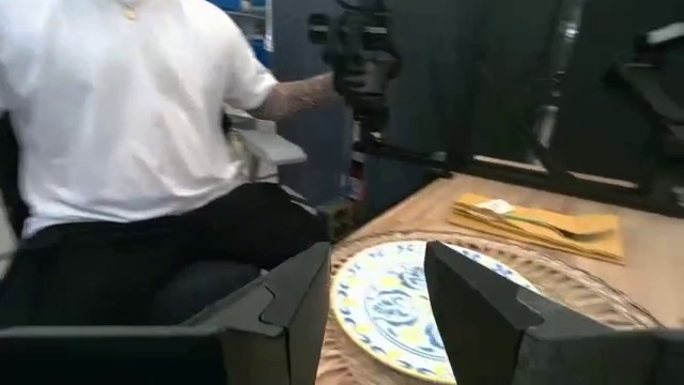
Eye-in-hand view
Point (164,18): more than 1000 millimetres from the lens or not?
no

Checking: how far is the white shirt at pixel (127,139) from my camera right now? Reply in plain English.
Around 574 millimetres.

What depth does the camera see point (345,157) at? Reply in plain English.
Approximately 2107 millimetres.

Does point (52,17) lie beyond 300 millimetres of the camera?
yes

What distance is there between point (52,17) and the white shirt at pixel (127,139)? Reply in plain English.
~188 millimetres

